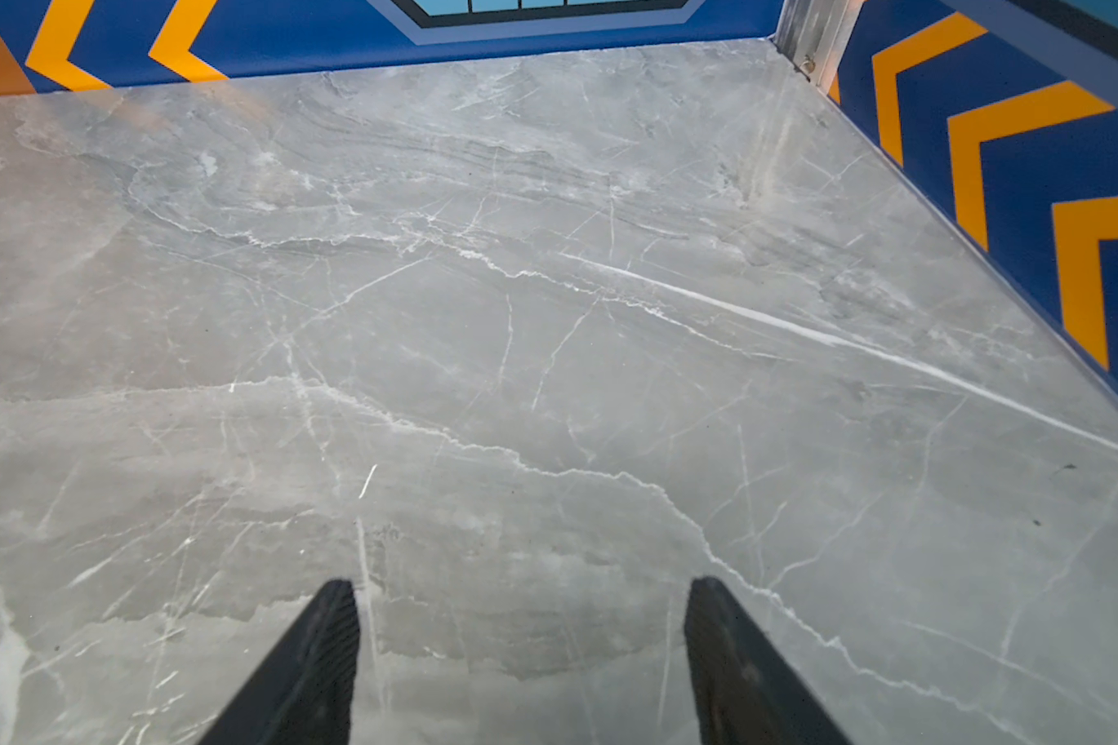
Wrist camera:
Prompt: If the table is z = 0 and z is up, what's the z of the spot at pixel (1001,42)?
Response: 42 mm

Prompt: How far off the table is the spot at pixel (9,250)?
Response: 0 mm

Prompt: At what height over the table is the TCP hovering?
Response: 74 mm

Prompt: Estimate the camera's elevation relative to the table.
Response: 178 mm

